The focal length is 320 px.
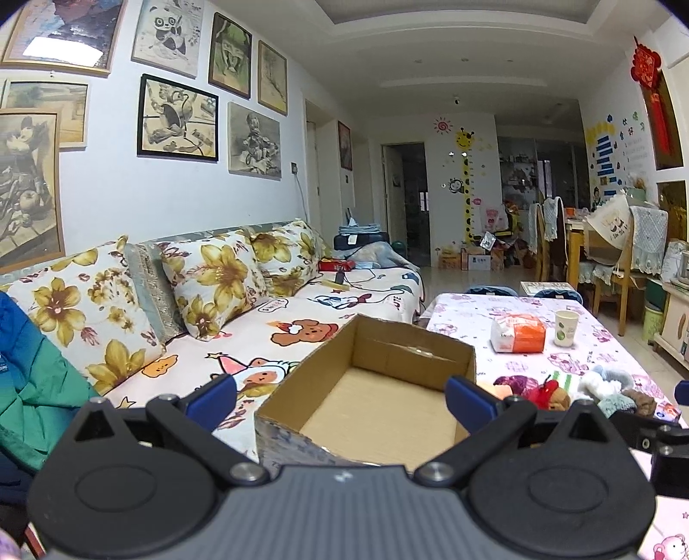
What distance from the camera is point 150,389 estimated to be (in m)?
0.640

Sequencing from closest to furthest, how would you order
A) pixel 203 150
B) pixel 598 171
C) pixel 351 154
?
pixel 203 150
pixel 598 171
pixel 351 154

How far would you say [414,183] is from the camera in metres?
4.424

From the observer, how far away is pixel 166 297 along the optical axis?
3.205ft

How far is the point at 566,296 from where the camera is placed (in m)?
1.026

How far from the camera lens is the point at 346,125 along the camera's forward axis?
10.236 feet

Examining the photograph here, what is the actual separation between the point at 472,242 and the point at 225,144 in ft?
11.007

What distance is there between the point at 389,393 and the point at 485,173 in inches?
159.33

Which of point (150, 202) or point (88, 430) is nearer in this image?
point (88, 430)

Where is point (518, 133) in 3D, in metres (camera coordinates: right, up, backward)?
(2.512, 2.412, -3.620)

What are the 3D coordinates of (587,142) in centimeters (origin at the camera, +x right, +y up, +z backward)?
(255.5, 166.6, -230.6)

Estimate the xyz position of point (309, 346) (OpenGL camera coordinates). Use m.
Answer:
(-0.096, -0.129, -0.952)

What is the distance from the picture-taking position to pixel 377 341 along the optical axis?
0.495 metres

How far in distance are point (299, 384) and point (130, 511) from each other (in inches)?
11.78

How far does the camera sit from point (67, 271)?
0.564 metres

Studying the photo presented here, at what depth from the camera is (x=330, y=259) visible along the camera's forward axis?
2018 mm

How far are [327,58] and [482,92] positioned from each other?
1.750m

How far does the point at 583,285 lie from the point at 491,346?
2149mm

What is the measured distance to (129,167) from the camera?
0.935m

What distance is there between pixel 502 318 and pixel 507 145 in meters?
4.483

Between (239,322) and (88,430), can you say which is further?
(239,322)

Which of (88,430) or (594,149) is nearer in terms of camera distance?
(88,430)

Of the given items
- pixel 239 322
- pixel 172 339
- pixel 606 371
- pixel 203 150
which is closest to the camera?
pixel 606 371
